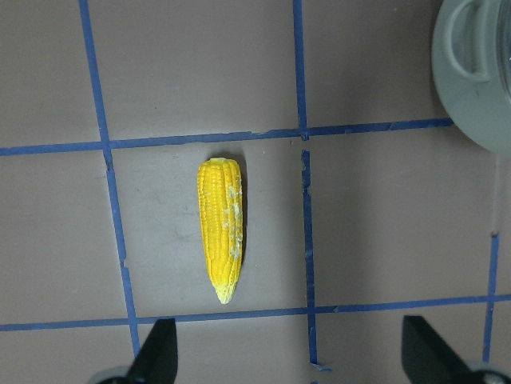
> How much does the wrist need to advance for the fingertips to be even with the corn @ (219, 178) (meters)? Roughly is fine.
0.26 m or so.
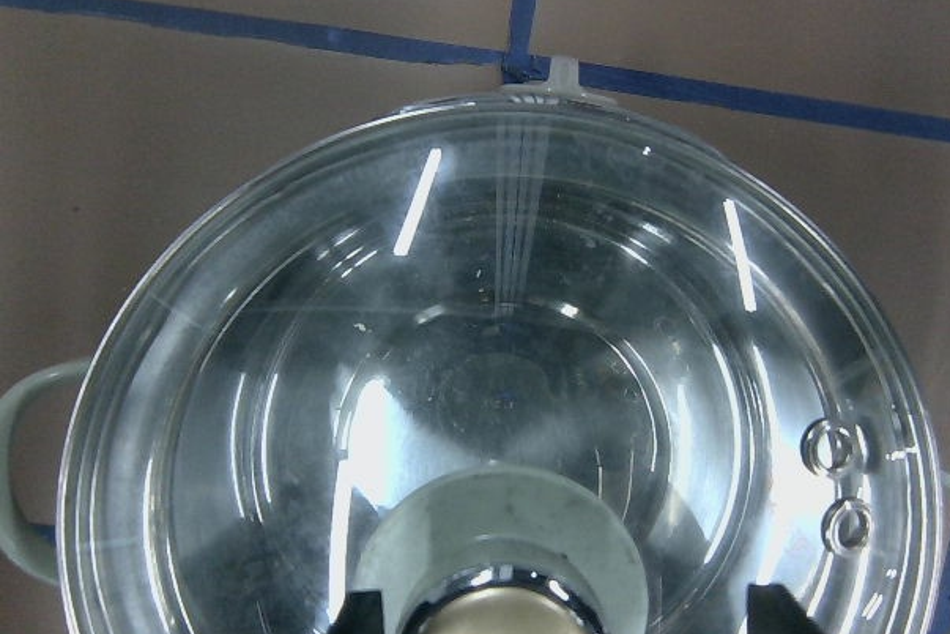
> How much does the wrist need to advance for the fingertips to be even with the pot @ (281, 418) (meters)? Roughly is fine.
0.07 m or so.
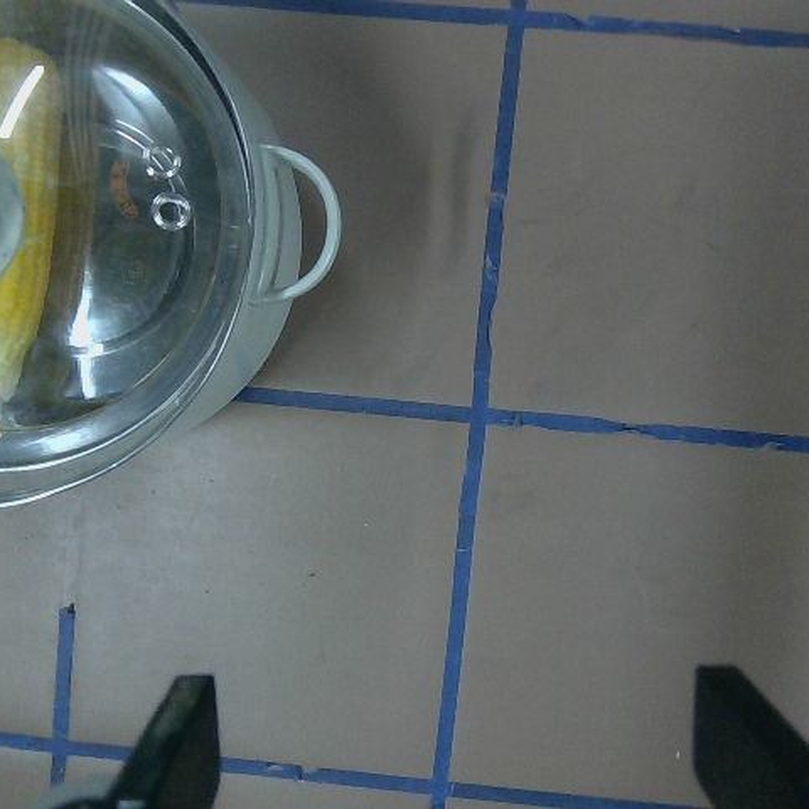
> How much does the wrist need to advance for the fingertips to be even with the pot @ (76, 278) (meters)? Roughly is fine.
0.26 m or so.
